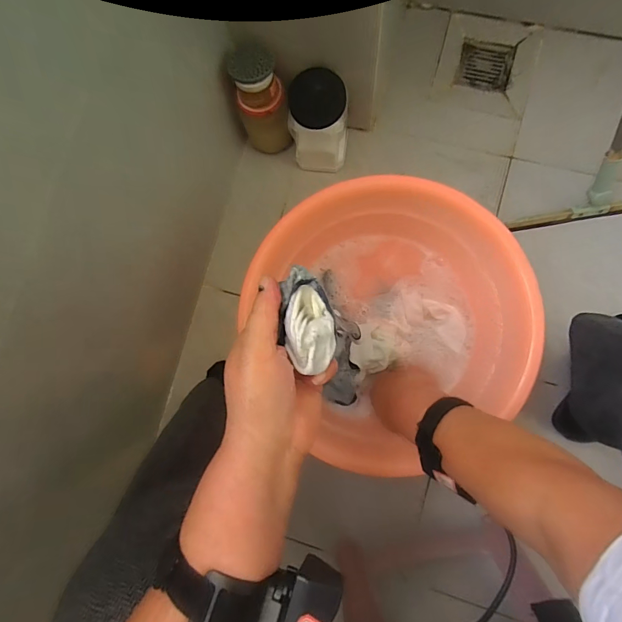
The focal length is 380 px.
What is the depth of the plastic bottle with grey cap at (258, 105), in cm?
67.4
